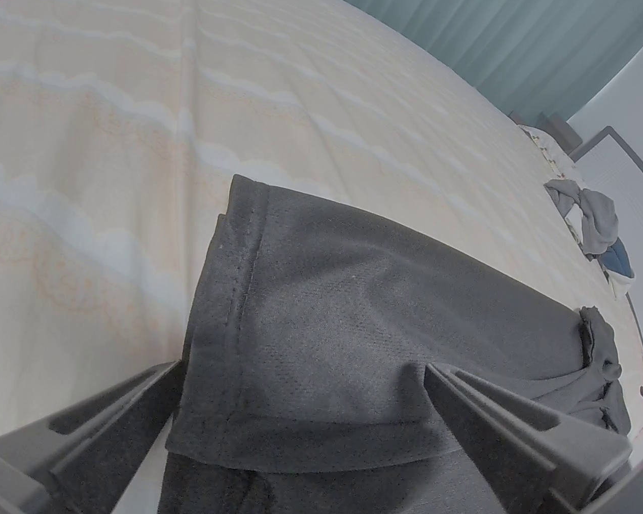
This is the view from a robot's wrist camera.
Input: Along the viewing direction, how far away is the spot at (454, 320), in cm? Round it.
Output: Approximately 16 centimetres
Input: The spot at (392, 412) or the spot at (314, 4), farther from camera?
Output: The spot at (314, 4)
Input: Next, the distance between the spot at (314, 4) and the spot at (104, 97). Give it in cm. Round it.
Output: Approximately 63 centimetres
Input: Please report the distance between the lens and the spot at (391, 95). Give it in cm. Round it.
Output: Approximately 28 centimetres
Input: What's the spatial distance between the spot at (392, 412) and the spot at (391, 95), in cm? Round it.
Output: Approximately 32 centimetres
Input: Give me the range from the camera to the spot at (104, 97). Give it in cm. Round it.
Output: Approximately 10 centimetres
Input: Measure the spot at (393, 224) to the spot at (363, 29), straight line. Give it in cm. Round it.
Output: Approximately 63 centimetres
Input: the depth at the spot at (393, 224), in cm? Round it.
Output: Approximately 16 centimetres
